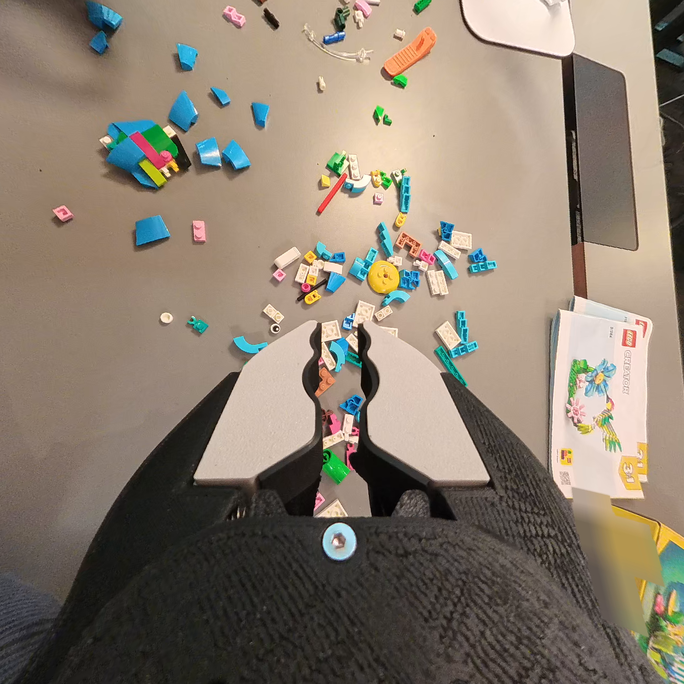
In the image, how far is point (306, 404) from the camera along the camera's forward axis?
83mm

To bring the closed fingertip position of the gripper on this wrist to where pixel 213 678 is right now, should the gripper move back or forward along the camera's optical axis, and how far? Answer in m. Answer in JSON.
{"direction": "back", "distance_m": 0.108}

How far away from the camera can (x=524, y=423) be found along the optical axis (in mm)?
299

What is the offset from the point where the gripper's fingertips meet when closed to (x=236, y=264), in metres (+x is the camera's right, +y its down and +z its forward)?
(-0.087, -0.057, 0.094)

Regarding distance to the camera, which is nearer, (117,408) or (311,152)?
(117,408)

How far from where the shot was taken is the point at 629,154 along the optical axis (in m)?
0.383

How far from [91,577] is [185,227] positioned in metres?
0.240

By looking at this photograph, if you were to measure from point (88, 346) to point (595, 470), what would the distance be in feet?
1.598

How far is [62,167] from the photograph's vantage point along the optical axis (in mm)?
212

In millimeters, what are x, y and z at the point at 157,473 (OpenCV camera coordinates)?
(-42, 30, 65)

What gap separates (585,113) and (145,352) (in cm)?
57.0

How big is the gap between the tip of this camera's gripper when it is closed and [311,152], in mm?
208

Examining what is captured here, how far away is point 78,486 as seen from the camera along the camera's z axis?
0.645 ft

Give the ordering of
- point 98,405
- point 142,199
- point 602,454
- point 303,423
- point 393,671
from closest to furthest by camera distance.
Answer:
1. point 393,671
2. point 303,423
3. point 98,405
4. point 142,199
5. point 602,454

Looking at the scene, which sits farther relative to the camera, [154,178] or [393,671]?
[154,178]

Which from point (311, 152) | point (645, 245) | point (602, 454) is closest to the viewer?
point (311, 152)

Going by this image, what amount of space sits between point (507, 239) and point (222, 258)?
0.971ft

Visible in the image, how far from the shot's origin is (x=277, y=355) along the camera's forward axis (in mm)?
103

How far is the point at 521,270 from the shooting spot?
317mm

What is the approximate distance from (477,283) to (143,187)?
314 millimetres

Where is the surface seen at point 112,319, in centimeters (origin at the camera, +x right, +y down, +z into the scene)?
(-16.9, -1.7, 21.2)

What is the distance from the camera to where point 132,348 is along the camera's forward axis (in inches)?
8.39

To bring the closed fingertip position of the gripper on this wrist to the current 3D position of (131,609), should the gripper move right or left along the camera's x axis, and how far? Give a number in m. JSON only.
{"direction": "left", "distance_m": 0.031}

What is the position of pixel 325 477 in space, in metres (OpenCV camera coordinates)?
(-0.014, 0.113, 0.240)

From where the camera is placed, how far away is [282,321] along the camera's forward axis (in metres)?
0.244

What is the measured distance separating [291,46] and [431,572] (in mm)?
391

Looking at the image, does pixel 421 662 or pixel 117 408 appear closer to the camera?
pixel 421 662
